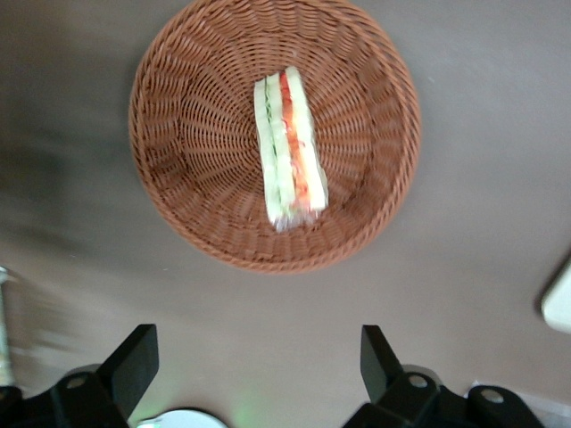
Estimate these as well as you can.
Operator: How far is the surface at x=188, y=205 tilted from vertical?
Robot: about 35°
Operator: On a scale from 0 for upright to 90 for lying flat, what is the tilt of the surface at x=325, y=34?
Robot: about 28°
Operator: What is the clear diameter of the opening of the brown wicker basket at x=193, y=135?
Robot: about 0.27 m
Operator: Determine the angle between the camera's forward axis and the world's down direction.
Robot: about 25°
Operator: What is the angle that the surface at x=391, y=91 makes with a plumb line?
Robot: about 26°
